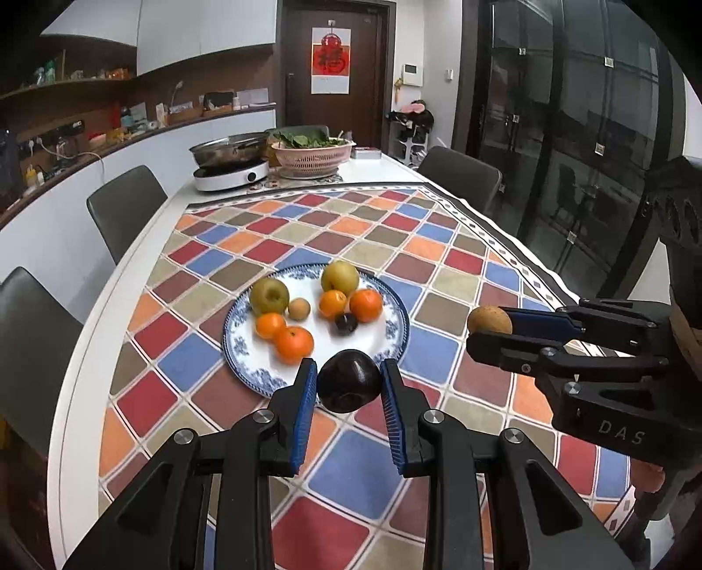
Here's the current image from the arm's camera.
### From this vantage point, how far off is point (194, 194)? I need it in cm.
71.1

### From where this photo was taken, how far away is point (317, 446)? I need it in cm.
21.3

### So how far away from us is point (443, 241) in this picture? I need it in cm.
49.6

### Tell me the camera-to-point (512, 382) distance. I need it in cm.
26.1

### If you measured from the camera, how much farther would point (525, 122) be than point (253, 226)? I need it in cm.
57.0

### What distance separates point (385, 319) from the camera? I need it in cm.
32.2

